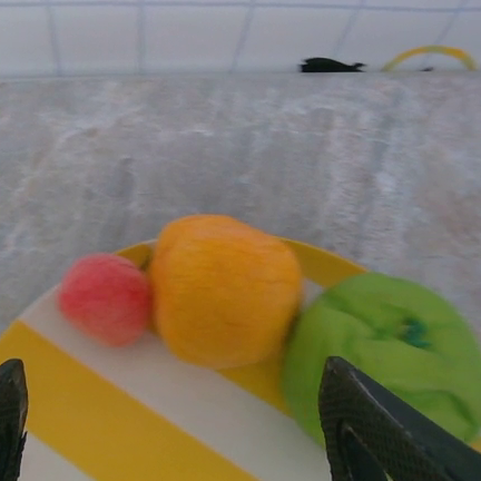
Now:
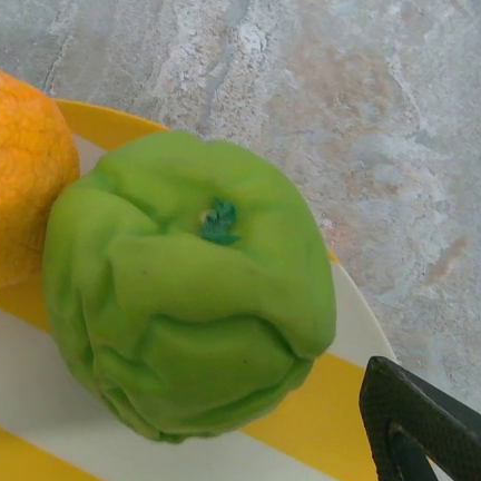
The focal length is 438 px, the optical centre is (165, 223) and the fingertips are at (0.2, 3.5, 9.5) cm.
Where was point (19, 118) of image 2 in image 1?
[283, 263]
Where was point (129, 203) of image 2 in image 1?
[355, 317]
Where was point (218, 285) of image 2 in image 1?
[424, 372]
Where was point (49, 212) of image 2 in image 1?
[298, 319]
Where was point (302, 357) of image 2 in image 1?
[477, 425]
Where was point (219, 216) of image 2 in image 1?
[416, 330]
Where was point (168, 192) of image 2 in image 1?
[379, 312]
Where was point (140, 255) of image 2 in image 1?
[375, 351]
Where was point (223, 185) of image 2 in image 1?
[415, 311]
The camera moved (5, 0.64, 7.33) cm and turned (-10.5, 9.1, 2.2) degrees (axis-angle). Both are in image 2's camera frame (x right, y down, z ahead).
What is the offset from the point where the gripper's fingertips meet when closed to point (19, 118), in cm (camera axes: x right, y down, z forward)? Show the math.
In image 1: (283, 263)
Lens distortion: small
Without the rotation = (283, 263) rotated by (10.5, -9.1, -2.2) degrees = (211, 179)
Shift in x = 211 − 19 = 192 px
Pixels from centre = 211 − 165 = 46 px
Depth = (focal length × move right − pixels from centre × move ahead) / shift = (438 × 5 − 46 × 7.33) / 192 = (2190 − 337.18) / 192 = 1852.82 / 192 = 9.7 cm
Right of the camera = (x − centre x) × depth / focal length = (19 − 165) × 9.7 / 438 = -3.2 cm
Down from the camera = (y − centre y) × depth / focal length = (118 − 223) × 9.7 / 438 = -2.3 cm
Offset = (right, down, depth) − fingertips = (-3.2, -2.3, 9.7) − (0.2, 3.5, 9.5) = (-3.4, -5.8, 0.2) cm
Between the fingers? no
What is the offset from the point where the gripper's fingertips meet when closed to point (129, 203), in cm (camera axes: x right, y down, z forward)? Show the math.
In image 1: (355, 317)
Lens distortion: small
Without the rotation = (355, 317) rotated by (10.5, -9.1, -2.2) degrees = (276, 227)
Shift in x = 276 − 129 = 147 px
Pixels from centre = 276 − 165 = 111 px
Depth = (focal length × move right − pixels from centre × move ahead) / shift = (438 × 5 − 111 × 7.33) / 147 = (2190 − 813.63) / 147 = 1376.37 / 147 = 9.4 cm
Right of the camera = (x − centre x) × depth / focal length = (129 − 165) × 9.4 / 438 = -0.8 cm
Down from the camera = (y − centre y) × depth / focal length = (203 − 223) × 9.4 / 438 = -0.4 cm
Offset = (right, down, depth) − fingertips = (-0.8, -0.4, 9.4) − (0.2, 3.5, 9.5) = (-1.0, -3.9, -0.1) cm
Between the fingers? no
